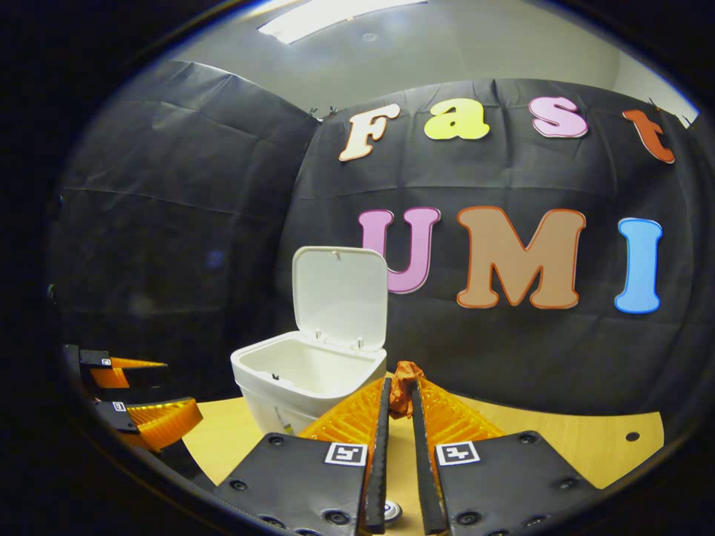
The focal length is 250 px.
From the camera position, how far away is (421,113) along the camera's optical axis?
2.471ft

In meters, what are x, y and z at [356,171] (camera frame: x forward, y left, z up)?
(0.929, 0.016, 0.445)

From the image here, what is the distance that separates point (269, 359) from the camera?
0.39 meters

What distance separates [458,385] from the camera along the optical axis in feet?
2.10

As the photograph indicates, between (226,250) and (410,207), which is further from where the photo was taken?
(226,250)

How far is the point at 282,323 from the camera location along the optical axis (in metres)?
1.04

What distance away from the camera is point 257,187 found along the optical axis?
99.8cm

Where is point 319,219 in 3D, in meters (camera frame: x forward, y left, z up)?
(1.047, 0.167, 0.240)

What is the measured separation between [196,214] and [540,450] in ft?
3.62

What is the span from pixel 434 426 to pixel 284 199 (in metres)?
1.20

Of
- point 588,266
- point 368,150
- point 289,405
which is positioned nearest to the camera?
point 289,405

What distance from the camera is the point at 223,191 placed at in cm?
88.7

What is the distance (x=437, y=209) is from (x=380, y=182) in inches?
10.37

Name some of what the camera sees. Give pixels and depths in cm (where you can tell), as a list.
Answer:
- bin (307, 376): 44.6 cm
- crumpled orange paper (406, 372)

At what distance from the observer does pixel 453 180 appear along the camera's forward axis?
0.68 m

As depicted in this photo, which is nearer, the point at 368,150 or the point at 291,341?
the point at 291,341

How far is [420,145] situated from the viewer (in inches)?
29.69

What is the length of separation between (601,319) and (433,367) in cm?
54.9
